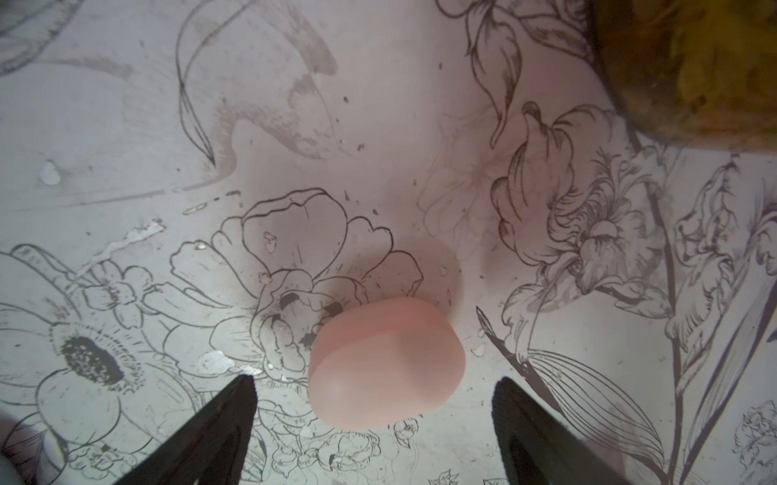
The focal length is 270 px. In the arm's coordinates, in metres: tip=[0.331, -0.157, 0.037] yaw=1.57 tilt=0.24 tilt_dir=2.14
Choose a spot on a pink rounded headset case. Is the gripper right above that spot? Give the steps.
Pink rounded headset case: pixel (385, 362)
Where the gripper would land: (374, 382)
Offset right in the image ≈ 0.004 m
Offset up in the image ≈ 0.008 m
Image right, in the arm's axes = (cos(yaw), sin(yaw)) = (cos(1.57), sin(1.57)) = (0.001, 1.000)
Image up, in the arm's axes = (-sin(yaw), cos(yaw)) = (-1.000, 0.001)
Move = offset right × image right + offset up × image up = 0.004 × (0.001, 1.000) + 0.008 × (-1.000, 0.001) = (-0.008, 0.004) m
New position = tip + move = (0.331, -0.157) + (-0.008, 0.004) = (0.323, -0.153) m
Length of the move = √((-0.008)² + 0.004²) = 0.009 m
Lined up (within 0.02 m)? 0.009 < 0.02, so yes
